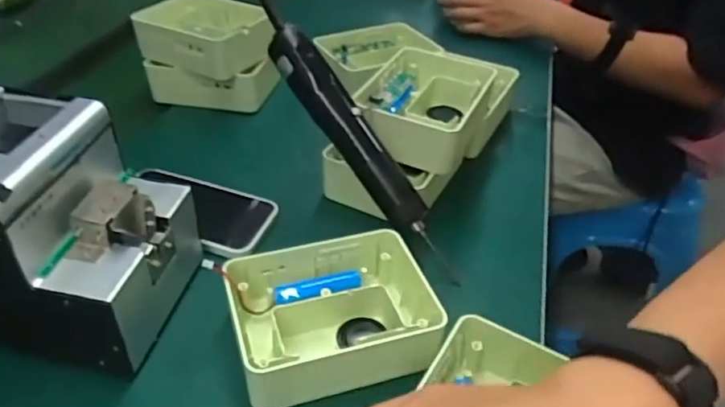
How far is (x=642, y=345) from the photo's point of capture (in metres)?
0.270

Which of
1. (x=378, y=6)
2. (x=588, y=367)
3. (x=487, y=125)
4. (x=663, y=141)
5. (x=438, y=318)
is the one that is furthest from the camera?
(x=378, y=6)

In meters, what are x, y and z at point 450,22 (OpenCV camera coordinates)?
(0.129, -0.268, 0.860)

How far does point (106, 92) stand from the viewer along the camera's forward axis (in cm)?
70.3

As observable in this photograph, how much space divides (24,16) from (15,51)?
0.065 m

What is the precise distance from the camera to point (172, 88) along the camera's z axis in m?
0.678

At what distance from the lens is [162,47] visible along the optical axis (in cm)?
64.9

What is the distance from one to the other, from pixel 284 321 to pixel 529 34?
2.042 ft

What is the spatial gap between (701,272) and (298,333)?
0.266 meters

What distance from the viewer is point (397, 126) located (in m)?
0.505

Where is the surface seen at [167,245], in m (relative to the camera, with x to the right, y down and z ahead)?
(-0.141, 0.031, 0.412)

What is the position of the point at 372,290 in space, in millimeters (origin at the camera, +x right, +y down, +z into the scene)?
(8, 65, 432)

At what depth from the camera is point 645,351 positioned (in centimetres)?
26.6

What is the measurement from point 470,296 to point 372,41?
424 mm

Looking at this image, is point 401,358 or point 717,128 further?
point 717,128

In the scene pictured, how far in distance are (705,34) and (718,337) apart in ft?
1.958

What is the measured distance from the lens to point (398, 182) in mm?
482

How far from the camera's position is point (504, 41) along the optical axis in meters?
0.882

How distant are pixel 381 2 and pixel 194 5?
16.34 inches

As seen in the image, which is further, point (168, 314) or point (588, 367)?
point (168, 314)

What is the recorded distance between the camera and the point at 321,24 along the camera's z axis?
3.362ft

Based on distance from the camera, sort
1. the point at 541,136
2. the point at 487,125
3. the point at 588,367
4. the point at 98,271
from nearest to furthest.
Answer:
the point at 588,367 < the point at 98,271 < the point at 487,125 < the point at 541,136

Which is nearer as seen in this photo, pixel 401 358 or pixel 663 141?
pixel 401 358
